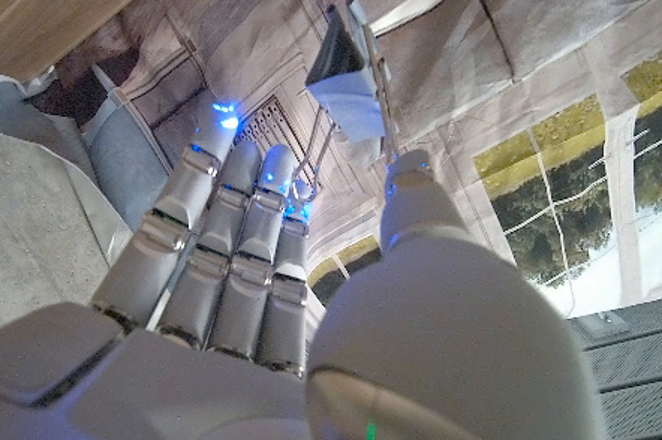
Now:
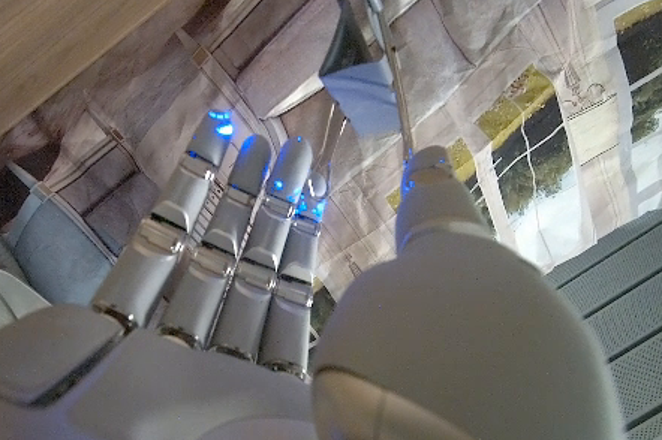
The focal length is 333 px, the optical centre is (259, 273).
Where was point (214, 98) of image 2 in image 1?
[294, 11]
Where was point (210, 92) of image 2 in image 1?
[290, 3]
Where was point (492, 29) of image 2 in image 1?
out of view
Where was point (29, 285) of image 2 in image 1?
[97, 185]
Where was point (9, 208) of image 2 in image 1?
[89, 109]
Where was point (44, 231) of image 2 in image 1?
[115, 136]
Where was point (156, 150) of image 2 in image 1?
[225, 66]
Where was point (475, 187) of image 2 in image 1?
[594, 165]
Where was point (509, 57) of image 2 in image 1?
out of view
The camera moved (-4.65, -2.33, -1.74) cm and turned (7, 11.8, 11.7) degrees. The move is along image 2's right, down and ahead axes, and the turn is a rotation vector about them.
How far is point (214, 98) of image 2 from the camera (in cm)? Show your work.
Match in image 1: (294, 11)
Lens distortion: small, but non-square pixels can throw off triangulation
Depth ≈ 53.1 cm
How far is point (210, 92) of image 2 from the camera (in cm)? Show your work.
Match in image 1: (290, 3)
Lens distortion: small, but non-square pixels can throw off triangulation
Depth ≈ 53.0 cm
